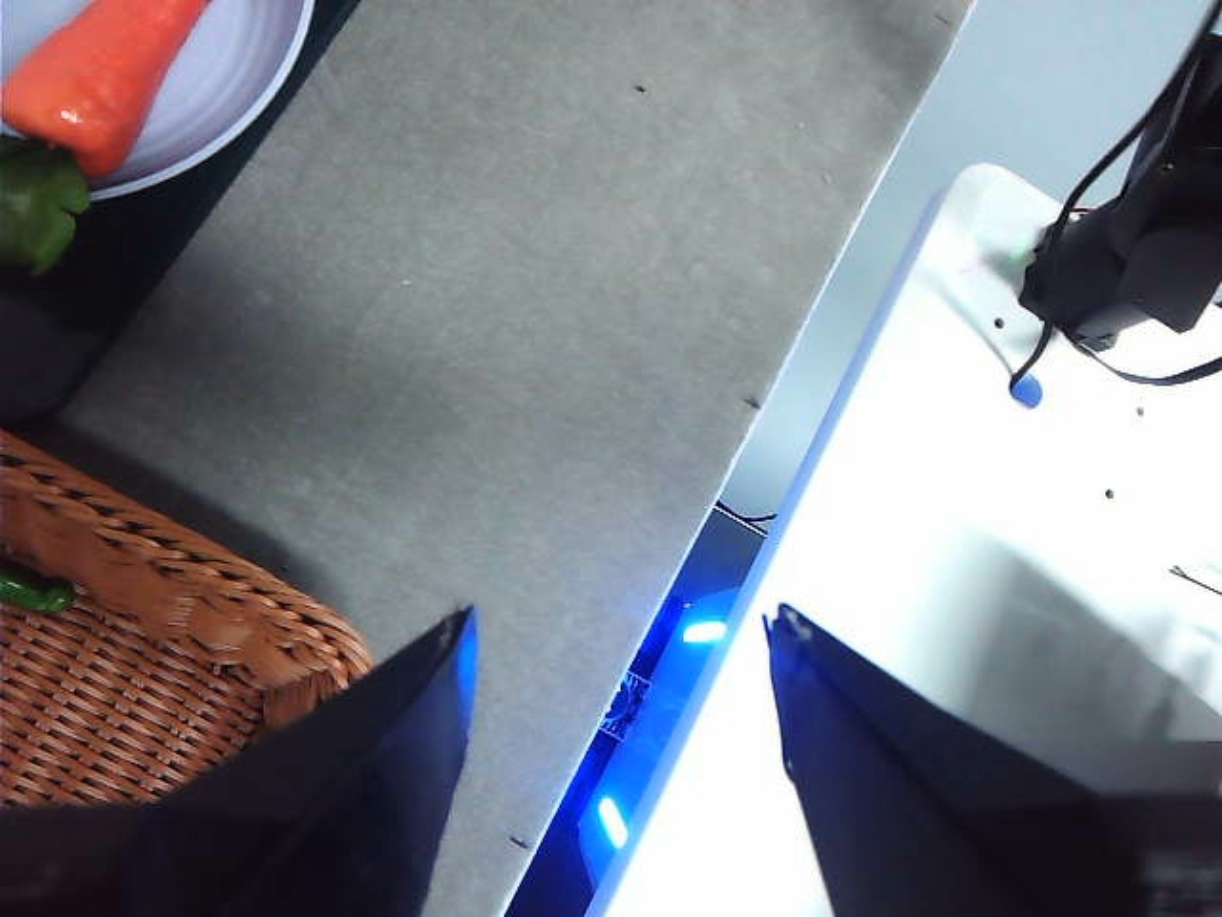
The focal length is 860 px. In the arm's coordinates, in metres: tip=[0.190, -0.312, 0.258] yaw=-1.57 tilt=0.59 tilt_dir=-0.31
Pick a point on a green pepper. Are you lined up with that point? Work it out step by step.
Green pepper: at (27, 591)
Spot straight below the gripper: (512, 635)
Gap right in the picture ≈ -0.177 m
Gap up in the picture ≈ 0.018 m
Picture right, in the arm's axes = (cos(yaw), sin(yaw)) = (cos(-1.57), sin(-1.57)) = (0.001, -1.000)
Picture up, in the arm's axes = (-sin(yaw), cos(yaw)) = (1.000, 0.001)
Move = gap right × picture right + gap up × picture up = -0.177 × (0.001, -1.000) + 0.018 × (1.000, 0.001) = (0.018, 0.177) m
New position = tip + move = (0.190, -0.312) + (0.018, 0.177) = (0.208, -0.135) m
Length of the move = √(0.018² + 0.177²) = 0.178 m
Lined up (within 0.02 m)? 0.178 ≥ 0.02, so no
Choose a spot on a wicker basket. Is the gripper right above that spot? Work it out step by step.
Wicker basket: at (184, 650)
Spot straight below the gripper: (512, 635)
Gap right in the picture ≈ -0.125 m
Gap up in the picture ≈ -0.004 m
Picture right, in the arm's axes = (cos(yaw), sin(yaw)) = (cos(-1.57), sin(-1.57)) = (0.001, -1.000)
Picture up, in the arm's axes = (-sin(yaw), cos(yaw)) = (1.000, 0.001)
Move = gap right × picture right + gap up × picture up = -0.125 × (0.001, -1.000) + (-0.004) × (1.000, 0.001) = (-0.004, 0.125) m
New position = tip + move = (0.190, -0.312) + (-0.004, 0.125) = (0.186, -0.187) m
Length of the move = √((-0.004)² + 0.125²) = 0.125 m
Lined up (within 0.02 m)? 0.125 ≥ 0.02, so no
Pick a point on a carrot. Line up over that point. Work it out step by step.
Carrot: at (83, 94)
Spot straight below the gripper: (512, 635)
Gap right in the picture ≈ -0.168 m
Gap up in the picture ≈ 0.203 m
Picture right, in the arm's axes = (cos(yaw), sin(yaw)) = (cos(-1.57), sin(-1.57)) = (0.001, -1.000)
Picture up, in the arm's axes = (-sin(yaw), cos(yaw)) = (1.000, 0.001)
Move = gap right × picture right + gap up × picture up = -0.168 × (0.001, -1.000) + 0.203 × (1.000, 0.001) = (0.203, 0.168) m
New position = tip + move = (0.190, -0.312) + (0.203, 0.168) = (0.393, -0.144) m
Length of the move = √(0.203² + 0.168²) = 0.264 m
Lined up to begin with (within 0.02 m)? 0.264 ≥ 0.02, so no
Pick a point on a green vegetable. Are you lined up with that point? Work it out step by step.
Green vegetable: at (44, 191)
Spot straight below the gripper: (512, 635)
Gap right in the picture ≈ -0.179 m
Gap up in the picture ≈ 0.164 m
Picture right, in the arm's axes = (cos(yaw), sin(yaw)) = (cos(-1.57), sin(-1.57)) = (0.001, -1.000)
Picture up, in the arm's axes = (-sin(yaw), cos(yaw)) = (1.000, 0.001)
Move = gap right × picture right + gap up × picture up = -0.179 × (0.001, -1.000) + 0.164 × (1.000, 0.001) = (0.164, 0.179) m
New position = tip + move = (0.190, -0.312) + (0.164, 0.179) = (0.354, -0.133) m
Length of the move = √(0.164² + 0.179²) = 0.243 m
Lined up (within 0.02 m)? 0.243 ≥ 0.02, so no
